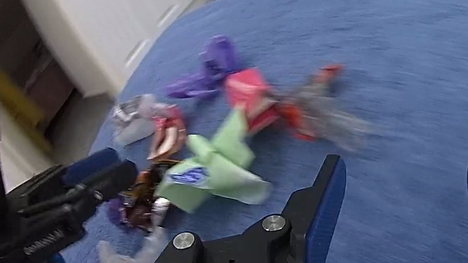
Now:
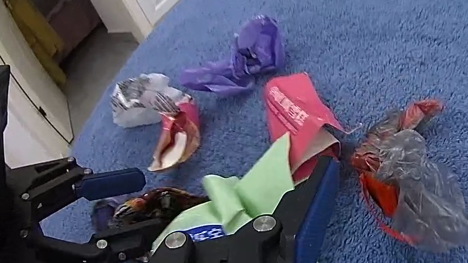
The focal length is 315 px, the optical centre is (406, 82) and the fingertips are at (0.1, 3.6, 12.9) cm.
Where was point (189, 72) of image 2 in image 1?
[171, 86]
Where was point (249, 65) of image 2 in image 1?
[215, 74]
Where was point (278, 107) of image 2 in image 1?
[236, 91]
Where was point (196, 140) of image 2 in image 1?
[183, 134]
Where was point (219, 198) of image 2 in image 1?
[200, 147]
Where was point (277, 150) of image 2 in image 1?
[238, 116]
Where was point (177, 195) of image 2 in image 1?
[169, 163]
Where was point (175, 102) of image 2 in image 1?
[164, 110]
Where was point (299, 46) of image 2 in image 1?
[250, 56]
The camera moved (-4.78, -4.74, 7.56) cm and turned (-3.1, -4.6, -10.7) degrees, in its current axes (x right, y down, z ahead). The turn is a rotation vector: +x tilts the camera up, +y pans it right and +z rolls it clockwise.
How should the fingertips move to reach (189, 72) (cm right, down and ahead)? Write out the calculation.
In image 1: (171, 86)
Lens distortion: too large to triangulate
Estimated depth: about 20.6 cm
Right of the camera: about -17.2 cm
Down from the camera: about -0.8 cm
Offset = (right, down, depth) - fingertips = (-17.2, -0.8, 20.6) - (0.1, 3.6, 12.9) = (-17.3, -4.4, 7.7) cm
Between the fingers? no
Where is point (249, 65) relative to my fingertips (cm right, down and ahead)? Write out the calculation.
In image 1: (215, 74)
Lens distortion: too large to triangulate
Estimated depth: about 23.2 cm
Right of the camera: about -12.7 cm
Down from the camera: about -1.4 cm
Offset = (right, down, depth) - fingertips = (-12.7, -1.4, 23.2) - (0.1, 3.6, 12.9) = (-12.8, -5.0, 10.3) cm
Between the fingers? no
